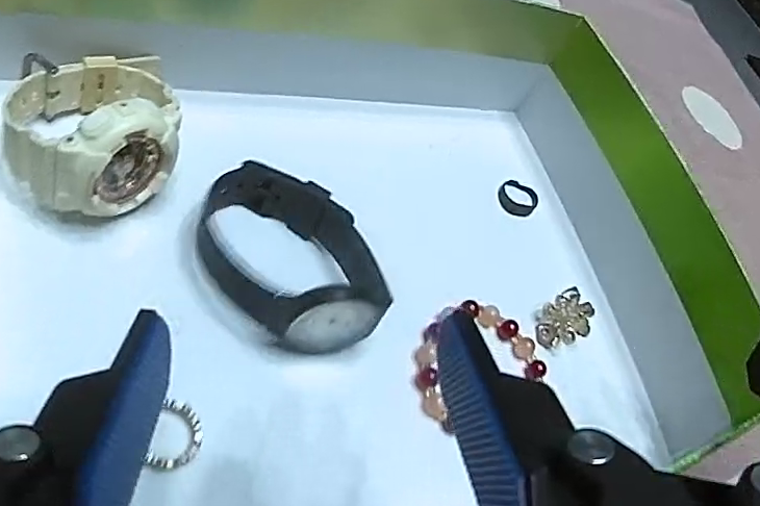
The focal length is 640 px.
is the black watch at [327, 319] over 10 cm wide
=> no
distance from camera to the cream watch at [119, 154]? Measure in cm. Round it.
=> approx. 20 cm
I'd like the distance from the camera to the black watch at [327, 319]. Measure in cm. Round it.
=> approx. 20 cm
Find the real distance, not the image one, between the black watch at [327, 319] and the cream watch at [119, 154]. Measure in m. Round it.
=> approx. 0.09 m
